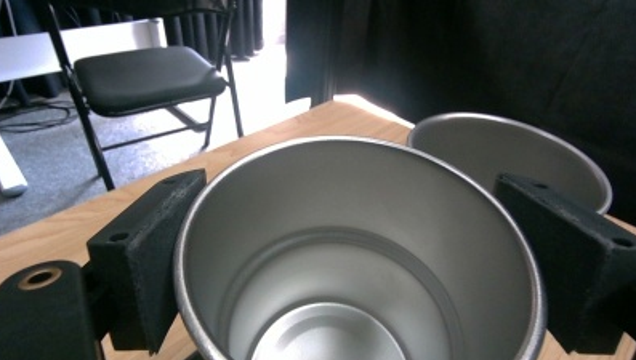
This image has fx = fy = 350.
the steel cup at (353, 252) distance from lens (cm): 11
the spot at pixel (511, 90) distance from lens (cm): 114
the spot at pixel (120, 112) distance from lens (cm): 89
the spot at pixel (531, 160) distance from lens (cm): 18
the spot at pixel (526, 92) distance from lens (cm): 111
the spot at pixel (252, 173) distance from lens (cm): 8
